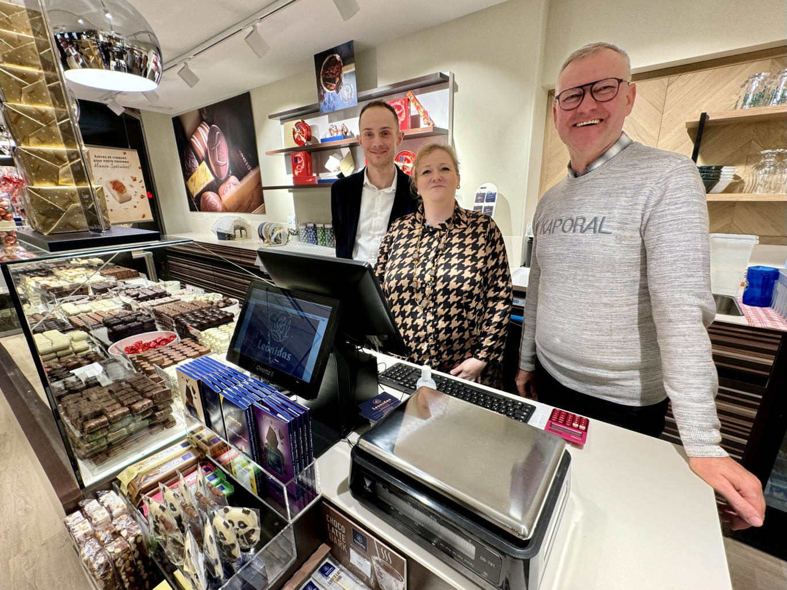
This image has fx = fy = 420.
**Give me the depth of the touchscreen monitor at <285, 337>. In cm, please. Reply in plain English.**
Depth: 82.7 centimetres.

**am i right that the dark trousers at <600, 406> is further from camera than the pos stand at <341, 394>
Return a boolean.**
True

**For this image, determine the depth of the surface at <95, 462>. In cm, please. Reply in plain English.**
Looks like 78.3 centimetres.

**Are the camera and the cash register terminal at <344, 342> separated by more than 150 centimetres? Return a boolean.**
False

**Does the surface at <287, 455> or the surface at <559, 331> sit farther from the camera? Reply in plain English.**
That's the surface at <559, 331>.

